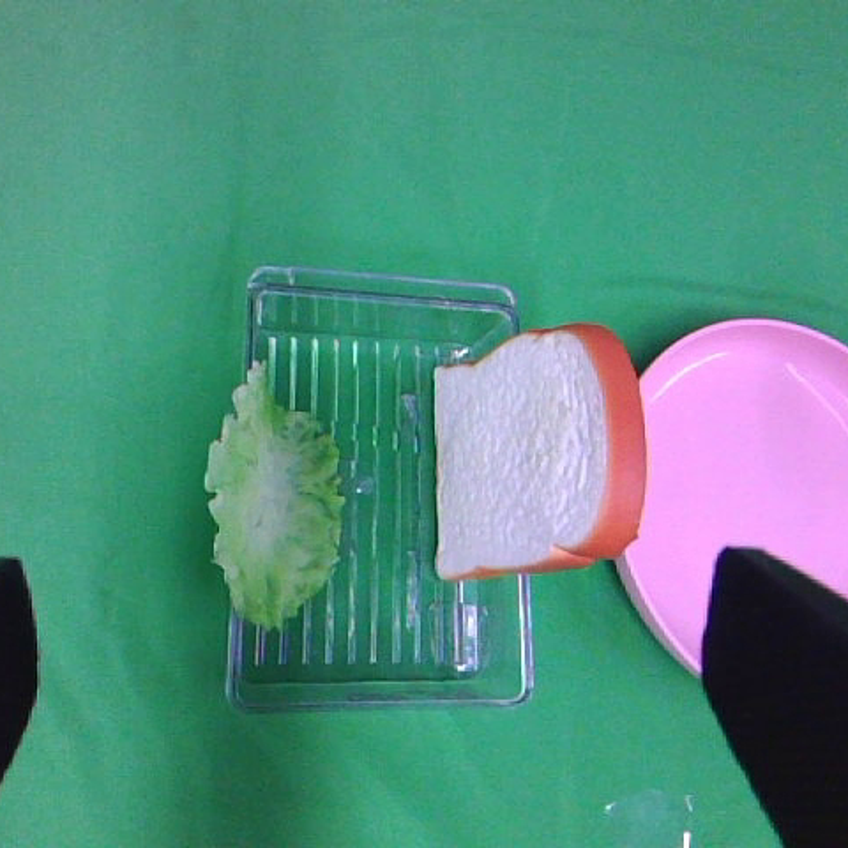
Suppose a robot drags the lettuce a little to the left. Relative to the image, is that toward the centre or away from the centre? away from the centre
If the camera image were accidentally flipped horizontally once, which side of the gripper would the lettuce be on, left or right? right
